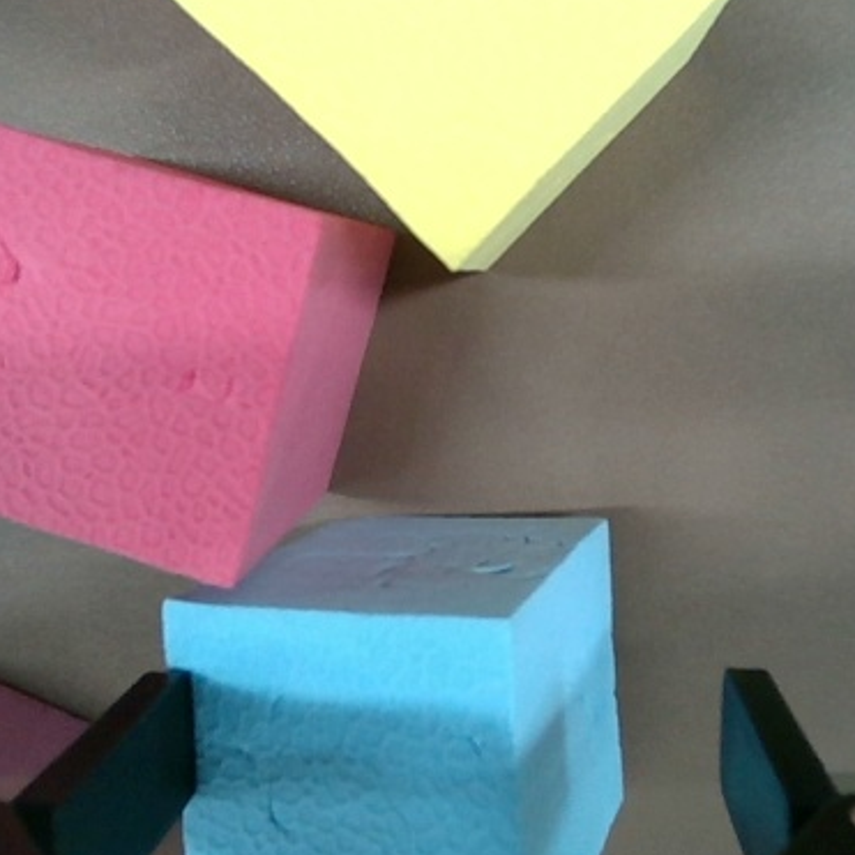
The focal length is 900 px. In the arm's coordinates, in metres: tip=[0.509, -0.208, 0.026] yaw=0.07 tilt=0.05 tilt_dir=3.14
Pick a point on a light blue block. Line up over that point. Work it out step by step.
Light blue block: pixel (406, 722)
Spot straight below the gripper: (458, 718)
Offset right in the image: about -0.004 m
Offset up in the image: about 0.012 m
Image right, in the arm's axes = (cos(yaw), sin(yaw)) = (cos(0.07), sin(0.07)) = (0.998, 0.070)
Image up, in the arm's axes = (-sin(yaw), cos(yaw)) = (-0.070, 0.998)
Move = offset right * image right + offset up * image up = -0.004 * (0.998, 0.070) + 0.012 * (-0.070, 0.998) = (-0.005, 0.012) m
Goal = tip + move = (0.509, -0.208) + (-0.005, 0.012) = (0.504, -0.196) m
Distance to move = sqrt((-0.005)^2 + 0.012^2) = 0.013 m
Lined up before moving (within 0.02 m)? 0.013 < 0.02, so yes
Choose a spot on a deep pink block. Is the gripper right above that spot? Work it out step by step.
Deep pink block: pixel (134, 337)
Spot straight below the gripper: (458, 718)
Offset right in the image: about -0.044 m
Offset up in the image: about 0.072 m
Image right, in the arm's axes = (cos(yaw), sin(yaw)) = (cos(0.07), sin(0.07)) = (0.998, 0.070)
Image up, in the arm's axes = (-sin(yaw), cos(yaw)) = (-0.070, 0.998)
Move = offset right * image right + offset up * image up = -0.044 * (0.998, 0.070) + 0.072 * (-0.070, 0.998) = (-0.049, 0.069) m
Goal = tip + move = (0.509, -0.208) + (-0.049, 0.069) = (0.460, -0.139) m
Distance to move = sqrt((-0.049)^2 + 0.069^2) = 0.085 m
Lined up (within 0.02 m)? 0.085 >= 0.02, so no
